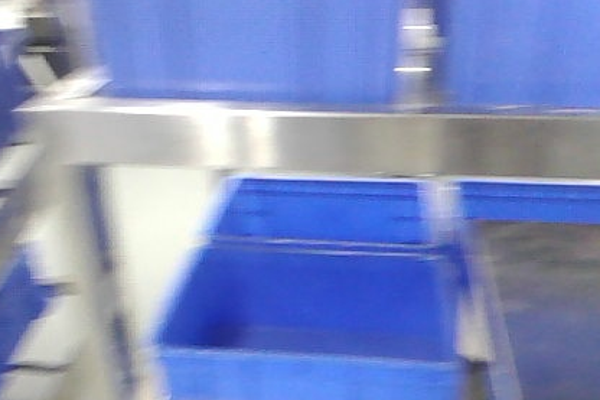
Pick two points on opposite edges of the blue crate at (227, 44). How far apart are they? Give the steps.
Real size ≈ 28.5 cm
Endpoints: (94, 44), (397, 44)
Apparent size = 397 - 94 = 303 px
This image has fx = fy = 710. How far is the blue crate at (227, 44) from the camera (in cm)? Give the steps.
Distance from the camera = focal length · real size / apparent size = 710 · 28.5 / 303 = 66.8 cm
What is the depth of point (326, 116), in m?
0.641
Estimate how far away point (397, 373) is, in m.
0.762
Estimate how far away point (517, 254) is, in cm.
63.2
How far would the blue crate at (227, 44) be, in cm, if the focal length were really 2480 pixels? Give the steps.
Distance from the camera = focal length · real size / apparent size = 2480 · 28.5 / 303 = 233.3 cm
